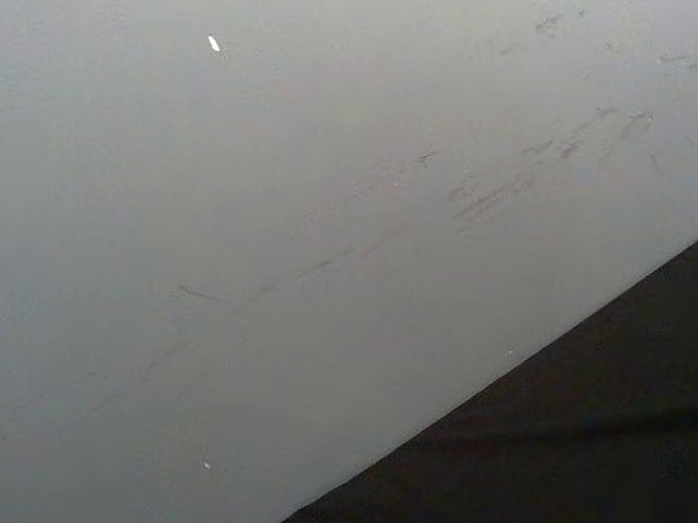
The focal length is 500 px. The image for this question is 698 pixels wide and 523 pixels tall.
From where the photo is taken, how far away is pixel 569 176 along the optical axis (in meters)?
0.46

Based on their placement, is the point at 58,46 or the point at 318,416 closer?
the point at 58,46

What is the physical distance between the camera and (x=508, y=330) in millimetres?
482

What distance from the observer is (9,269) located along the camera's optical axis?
344 millimetres

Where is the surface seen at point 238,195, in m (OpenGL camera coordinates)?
(-0.082, 0.050, -0.376)

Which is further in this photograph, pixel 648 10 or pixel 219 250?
pixel 648 10

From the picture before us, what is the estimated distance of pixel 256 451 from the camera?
0.43m

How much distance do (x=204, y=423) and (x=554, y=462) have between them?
29.6 centimetres

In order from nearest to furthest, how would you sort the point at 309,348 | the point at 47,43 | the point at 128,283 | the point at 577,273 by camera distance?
the point at 47,43, the point at 128,283, the point at 309,348, the point at 577,273

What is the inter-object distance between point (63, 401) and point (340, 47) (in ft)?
1.09

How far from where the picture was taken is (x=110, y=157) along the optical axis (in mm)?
345

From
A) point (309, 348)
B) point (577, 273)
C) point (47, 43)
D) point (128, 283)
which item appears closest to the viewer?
point (47, 43)

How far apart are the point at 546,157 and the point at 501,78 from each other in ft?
0.28

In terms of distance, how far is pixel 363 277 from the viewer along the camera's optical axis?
1.386 feet

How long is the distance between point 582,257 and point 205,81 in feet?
1.25

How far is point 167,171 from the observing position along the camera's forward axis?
35.8cm

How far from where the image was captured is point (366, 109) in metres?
0.39

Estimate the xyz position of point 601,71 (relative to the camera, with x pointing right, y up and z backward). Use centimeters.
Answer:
(23.2, 17.5, -44.2)

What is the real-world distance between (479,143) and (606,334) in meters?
0.24

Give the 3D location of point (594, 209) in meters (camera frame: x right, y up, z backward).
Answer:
(0.243, 0.052, -0.479)

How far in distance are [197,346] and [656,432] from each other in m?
0.40

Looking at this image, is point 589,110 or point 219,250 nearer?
point 219,250

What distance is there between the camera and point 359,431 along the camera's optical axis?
18.06 inches
